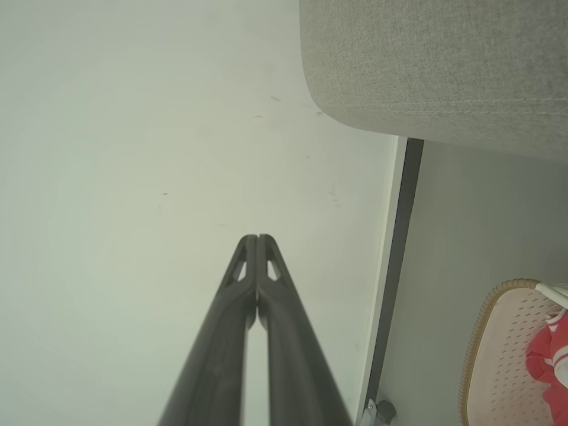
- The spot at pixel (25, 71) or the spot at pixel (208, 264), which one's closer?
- the spot at pixel (25, 71)
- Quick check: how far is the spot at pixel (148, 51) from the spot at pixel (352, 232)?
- ~58.8 cm
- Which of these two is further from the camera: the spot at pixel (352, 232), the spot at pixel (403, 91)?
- the spot at pixel (352, 232)
